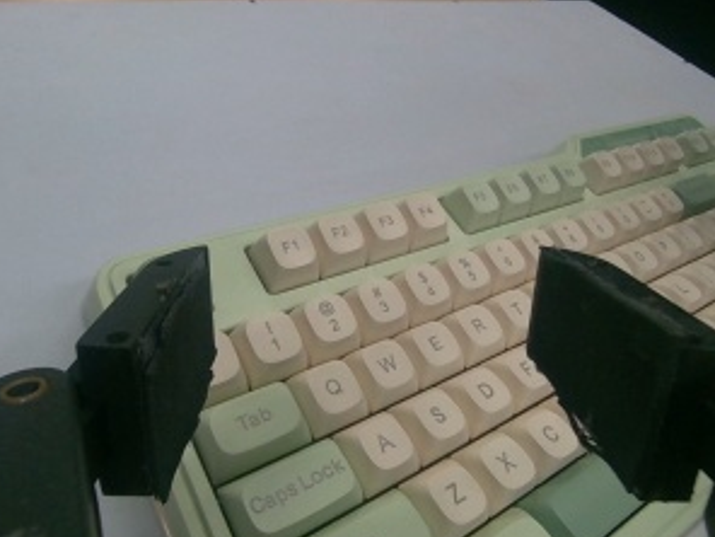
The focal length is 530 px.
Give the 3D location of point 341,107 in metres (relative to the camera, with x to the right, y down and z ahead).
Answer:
(-0.010, -0.091, 0.300)

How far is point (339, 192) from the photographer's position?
248 mm

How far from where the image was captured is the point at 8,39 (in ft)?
0.855

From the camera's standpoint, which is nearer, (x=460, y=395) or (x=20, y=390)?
(x=20, y=390)

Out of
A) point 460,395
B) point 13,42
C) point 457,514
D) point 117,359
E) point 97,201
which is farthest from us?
point 13,42

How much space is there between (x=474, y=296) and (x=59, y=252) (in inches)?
5.83

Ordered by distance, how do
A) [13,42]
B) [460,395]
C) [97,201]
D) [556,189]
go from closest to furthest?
[460,395]
[97,201]
[556,189]
[13,42]

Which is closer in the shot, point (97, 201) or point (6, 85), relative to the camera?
point (97, 201)

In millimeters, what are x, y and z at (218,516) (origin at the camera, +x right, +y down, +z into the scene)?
(-32, 57, 117)

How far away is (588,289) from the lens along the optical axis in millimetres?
89

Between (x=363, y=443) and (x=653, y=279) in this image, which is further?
(x=653, y=279)

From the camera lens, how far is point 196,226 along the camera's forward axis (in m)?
0.210

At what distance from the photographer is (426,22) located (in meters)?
0.418

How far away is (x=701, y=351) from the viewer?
0.227 feet

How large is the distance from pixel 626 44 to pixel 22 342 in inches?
21.45

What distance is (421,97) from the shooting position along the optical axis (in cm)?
33.3

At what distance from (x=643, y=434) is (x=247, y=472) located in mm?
87

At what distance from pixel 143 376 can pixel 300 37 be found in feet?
1.069

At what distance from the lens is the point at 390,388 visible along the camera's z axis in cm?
14.6

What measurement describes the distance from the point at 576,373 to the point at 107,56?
0.282 meters

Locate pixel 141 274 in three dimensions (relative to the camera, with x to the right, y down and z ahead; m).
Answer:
(-0.037, 0.001, 0.087)

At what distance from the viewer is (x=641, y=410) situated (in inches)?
2.98

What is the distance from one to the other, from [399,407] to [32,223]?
5.91 inches
